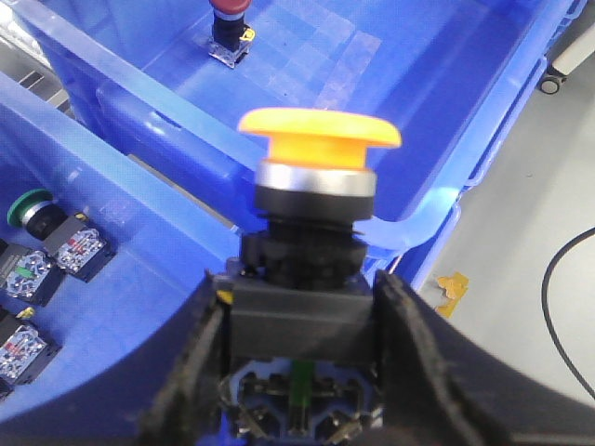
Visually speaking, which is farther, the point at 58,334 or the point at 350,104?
the point at 350,104

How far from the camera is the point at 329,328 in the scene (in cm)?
10.2

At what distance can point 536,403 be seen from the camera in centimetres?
6.4

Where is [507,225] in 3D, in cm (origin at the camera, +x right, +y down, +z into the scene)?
(67.1, 7.4, 147.4)

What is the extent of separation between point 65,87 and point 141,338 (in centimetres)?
19.9

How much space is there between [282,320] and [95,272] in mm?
313

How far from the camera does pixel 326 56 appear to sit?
501mm

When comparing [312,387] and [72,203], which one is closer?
[312,387]

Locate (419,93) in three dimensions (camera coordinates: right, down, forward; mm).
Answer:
(130, -117, 489)

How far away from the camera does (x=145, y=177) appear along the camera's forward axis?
23.5 cm

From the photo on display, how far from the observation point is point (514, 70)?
29.9 centimetres

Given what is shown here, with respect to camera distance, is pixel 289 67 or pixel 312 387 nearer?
pixel 312 387

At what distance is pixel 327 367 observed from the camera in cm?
10.5

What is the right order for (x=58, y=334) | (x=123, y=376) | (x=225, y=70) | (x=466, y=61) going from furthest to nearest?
(x=466, y=61), (x=225, y=70), (x=58, y=334), (x=123, y=376)

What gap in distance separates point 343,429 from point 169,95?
21.0 centimetres

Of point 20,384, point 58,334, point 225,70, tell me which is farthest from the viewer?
point 225,70

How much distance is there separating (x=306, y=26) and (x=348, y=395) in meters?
0.477

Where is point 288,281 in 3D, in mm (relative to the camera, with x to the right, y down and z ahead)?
(-2, 18, 105)

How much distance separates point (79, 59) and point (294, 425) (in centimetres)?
24.9

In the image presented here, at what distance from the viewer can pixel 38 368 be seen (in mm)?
331

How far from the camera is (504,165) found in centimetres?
159.3

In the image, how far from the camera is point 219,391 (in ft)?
0.339

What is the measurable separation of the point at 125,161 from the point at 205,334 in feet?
0.557
